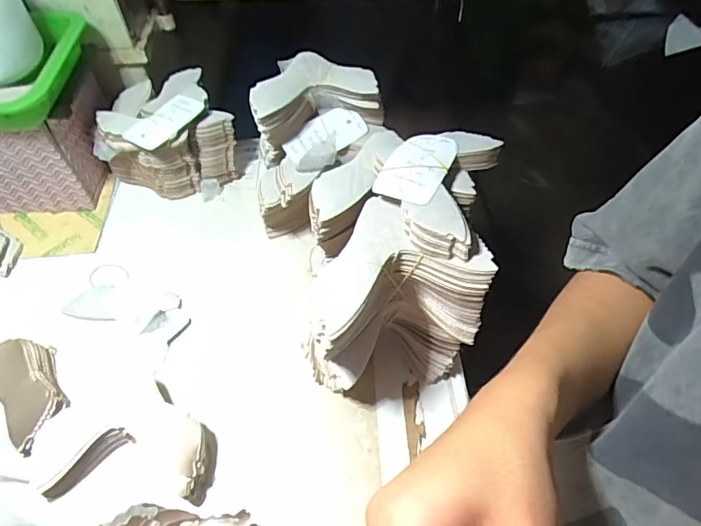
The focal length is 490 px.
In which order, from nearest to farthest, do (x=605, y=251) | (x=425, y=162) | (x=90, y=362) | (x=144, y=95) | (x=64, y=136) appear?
(x=605, y=251) → (x=425, y=162) → (x=90, y=362) → (x=64, y=136) → (x=144, y=95)

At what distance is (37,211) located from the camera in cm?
67.3

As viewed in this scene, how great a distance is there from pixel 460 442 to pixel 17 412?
1.472 ft

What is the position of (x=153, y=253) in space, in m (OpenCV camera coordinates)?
(-0.257, -0.013, 0.635)

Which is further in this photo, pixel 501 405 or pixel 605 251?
pixel 605 251

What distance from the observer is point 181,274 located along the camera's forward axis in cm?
60.8

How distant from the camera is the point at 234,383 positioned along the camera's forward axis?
1.743 feet

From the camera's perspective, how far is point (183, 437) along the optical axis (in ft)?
1.500

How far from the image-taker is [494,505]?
0.668ft

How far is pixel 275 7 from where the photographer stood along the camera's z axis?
84.2 cm

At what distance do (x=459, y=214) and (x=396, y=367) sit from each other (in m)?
0.217

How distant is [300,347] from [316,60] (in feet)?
1.099

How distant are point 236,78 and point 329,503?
3.437 feet

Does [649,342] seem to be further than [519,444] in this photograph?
Yes

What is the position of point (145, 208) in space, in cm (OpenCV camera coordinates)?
(-28.7, -7.5, 68.1)

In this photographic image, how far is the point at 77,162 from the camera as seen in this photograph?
2.089 ft

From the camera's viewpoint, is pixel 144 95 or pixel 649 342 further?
pixel 144 95

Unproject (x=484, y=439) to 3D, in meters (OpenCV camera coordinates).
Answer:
(0.062, 0.081, 0.224)

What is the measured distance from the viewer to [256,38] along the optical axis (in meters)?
1.005

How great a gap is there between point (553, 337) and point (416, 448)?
237 mm

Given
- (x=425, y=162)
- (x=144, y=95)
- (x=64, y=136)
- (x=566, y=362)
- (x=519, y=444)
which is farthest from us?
(x=144, y=95)

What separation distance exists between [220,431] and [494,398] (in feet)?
1.090

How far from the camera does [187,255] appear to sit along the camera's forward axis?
630 mm
